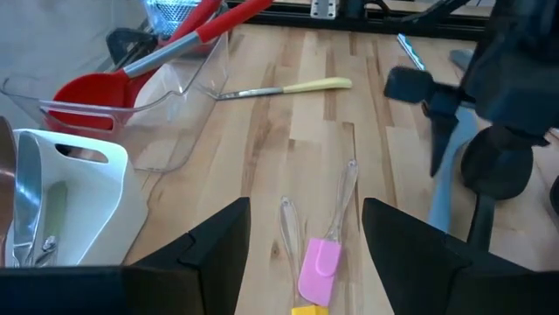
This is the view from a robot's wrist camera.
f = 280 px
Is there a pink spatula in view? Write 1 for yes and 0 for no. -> 1
